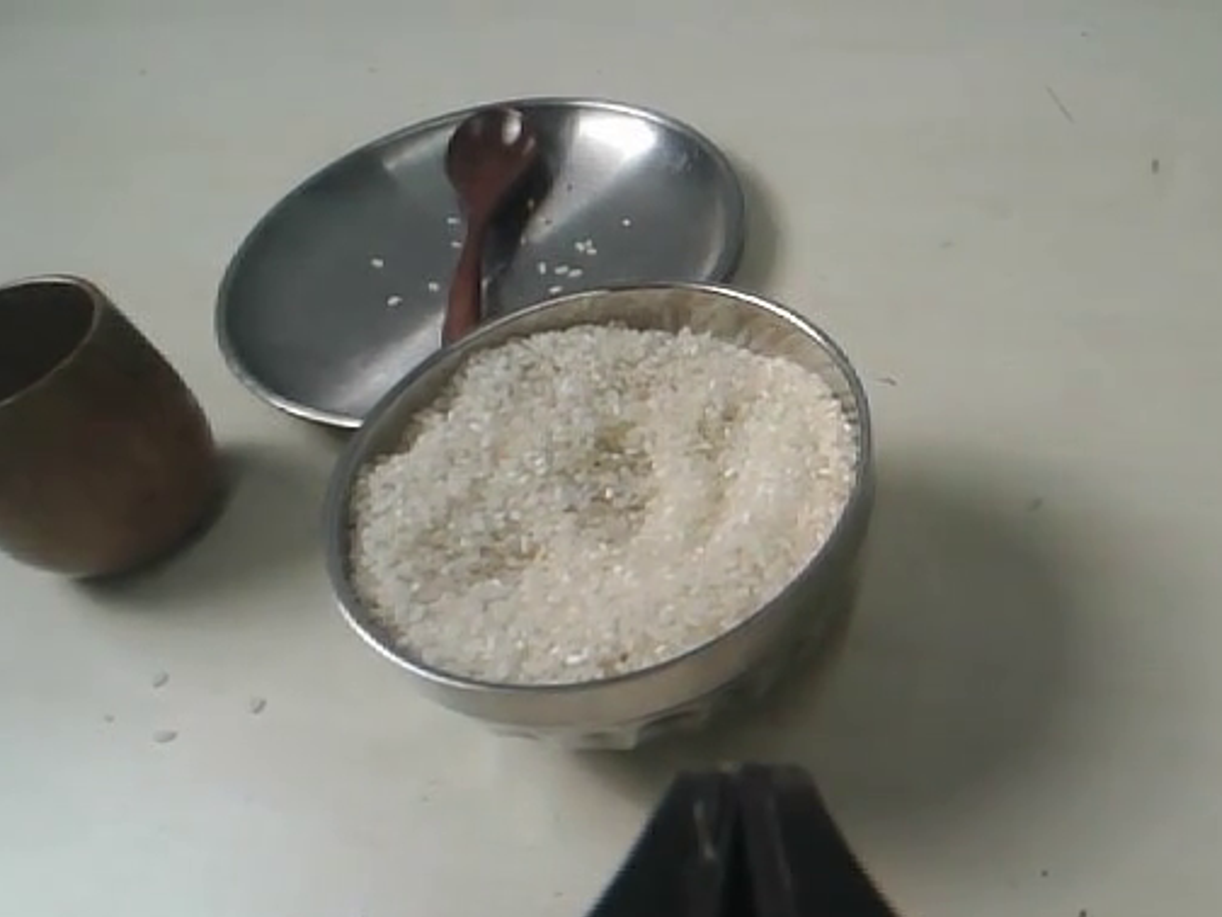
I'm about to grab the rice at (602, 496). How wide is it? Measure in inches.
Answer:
about 4.9 in
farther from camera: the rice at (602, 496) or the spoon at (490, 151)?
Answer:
the spoon
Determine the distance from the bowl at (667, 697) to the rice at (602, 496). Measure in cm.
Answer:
about 7.6 cm
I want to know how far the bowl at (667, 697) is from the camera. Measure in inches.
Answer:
about 10.1 in
